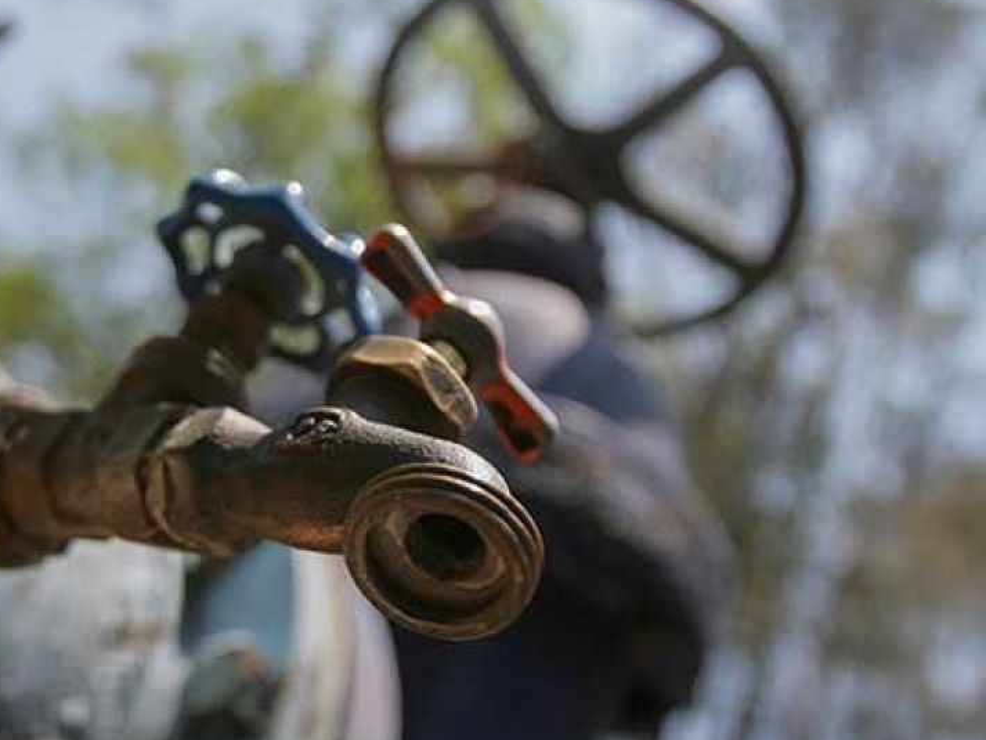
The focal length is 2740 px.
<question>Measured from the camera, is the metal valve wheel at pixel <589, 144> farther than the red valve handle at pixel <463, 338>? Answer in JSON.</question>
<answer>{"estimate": true}</answer>
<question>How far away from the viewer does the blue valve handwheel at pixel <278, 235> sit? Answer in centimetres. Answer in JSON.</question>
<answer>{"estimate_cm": 63.8}</answer>
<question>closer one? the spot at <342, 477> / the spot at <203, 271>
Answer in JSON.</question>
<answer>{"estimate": "spot at <342, 477>"}</answer>
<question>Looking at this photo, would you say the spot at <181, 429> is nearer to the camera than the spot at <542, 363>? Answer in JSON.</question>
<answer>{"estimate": true}</answer>
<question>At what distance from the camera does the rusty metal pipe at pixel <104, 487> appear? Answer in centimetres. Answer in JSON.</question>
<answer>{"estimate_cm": 58.5}</answer>
